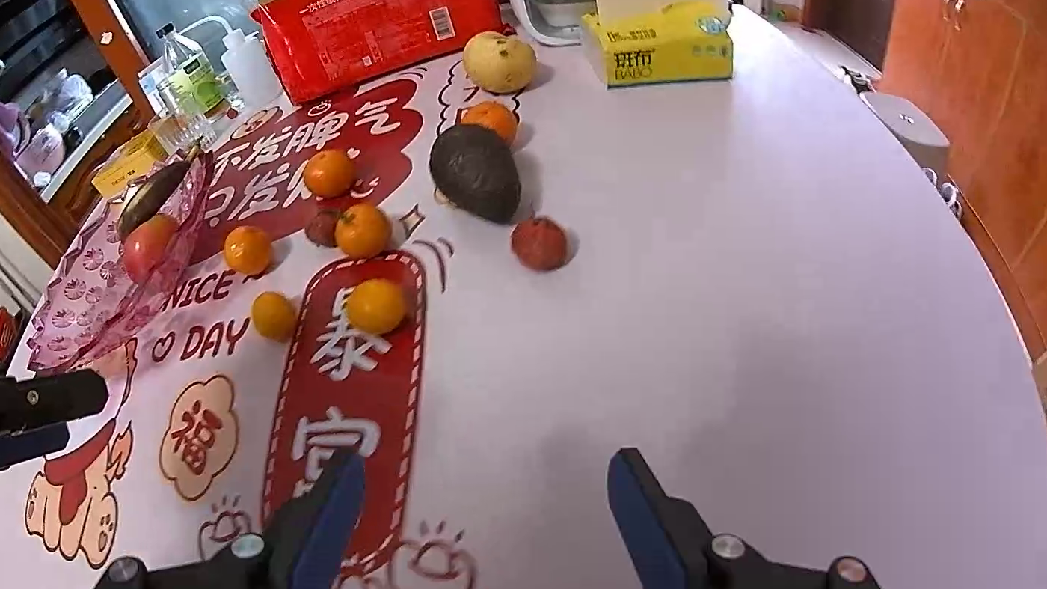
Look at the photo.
how wide would u say the mandarin at [375, 304] is
(A) 1.4 in (B) 0.7 in
=> A
